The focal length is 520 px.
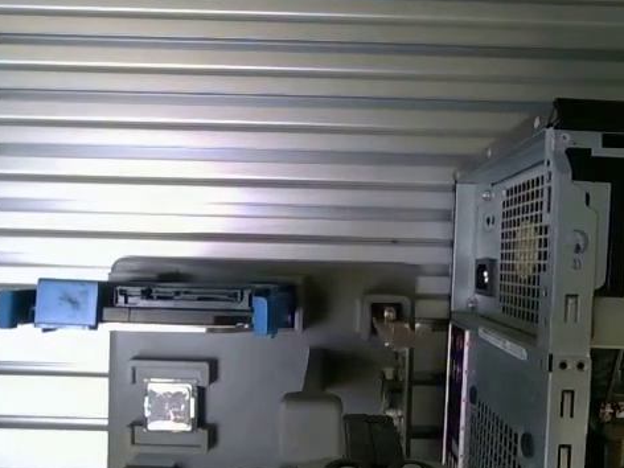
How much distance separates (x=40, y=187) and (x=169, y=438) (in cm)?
20.4

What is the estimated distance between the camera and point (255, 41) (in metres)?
0.388

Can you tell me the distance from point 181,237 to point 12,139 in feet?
0.468

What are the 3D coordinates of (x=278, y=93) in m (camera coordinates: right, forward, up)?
(-0.024, 0.385, 0.101)

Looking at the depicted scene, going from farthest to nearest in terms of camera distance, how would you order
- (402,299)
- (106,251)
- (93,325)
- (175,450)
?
1. (106,251)
2. (175,450)
3. (402,299)
4. (93,325)

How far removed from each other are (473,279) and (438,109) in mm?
126

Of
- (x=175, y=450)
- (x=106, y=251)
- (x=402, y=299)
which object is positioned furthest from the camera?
(x=106, y=251)

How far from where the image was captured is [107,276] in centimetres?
38.1

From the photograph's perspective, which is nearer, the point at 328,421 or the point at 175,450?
the point at 328,421

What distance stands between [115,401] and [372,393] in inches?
7.19

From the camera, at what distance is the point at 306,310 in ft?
1.213

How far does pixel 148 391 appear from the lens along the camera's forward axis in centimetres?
35.8

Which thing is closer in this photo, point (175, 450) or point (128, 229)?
point (175, 450)

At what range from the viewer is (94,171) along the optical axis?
1.268 ft

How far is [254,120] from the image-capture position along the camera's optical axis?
15.14 inches

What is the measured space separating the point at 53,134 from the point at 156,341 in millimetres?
168

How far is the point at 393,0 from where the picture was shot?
1.265 ft

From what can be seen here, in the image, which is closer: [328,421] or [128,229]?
[328,421]

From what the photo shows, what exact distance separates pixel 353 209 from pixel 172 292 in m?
0.182

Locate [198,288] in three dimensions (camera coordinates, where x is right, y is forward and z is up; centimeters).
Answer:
(-4.9, 22.6, -2.4)

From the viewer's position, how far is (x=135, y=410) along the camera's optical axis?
0.364 meters

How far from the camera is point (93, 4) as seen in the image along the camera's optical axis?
39.3 centimetres

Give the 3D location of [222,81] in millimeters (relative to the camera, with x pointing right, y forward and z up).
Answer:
(-64, 387, 109)
